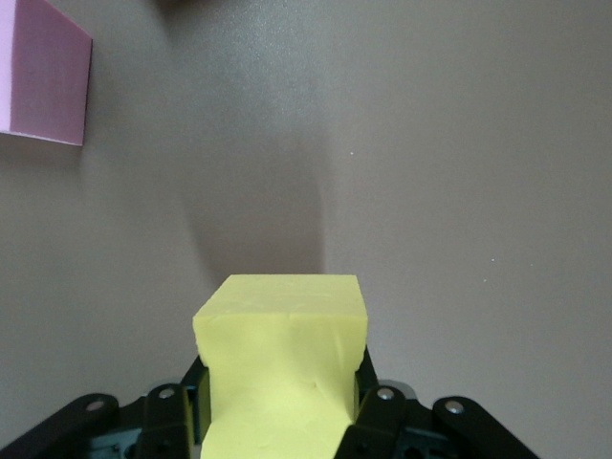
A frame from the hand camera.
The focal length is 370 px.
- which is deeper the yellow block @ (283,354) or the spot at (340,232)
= spot at (340,232)
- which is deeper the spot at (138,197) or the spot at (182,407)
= spot at (138,197)
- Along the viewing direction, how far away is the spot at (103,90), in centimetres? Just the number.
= 21.1
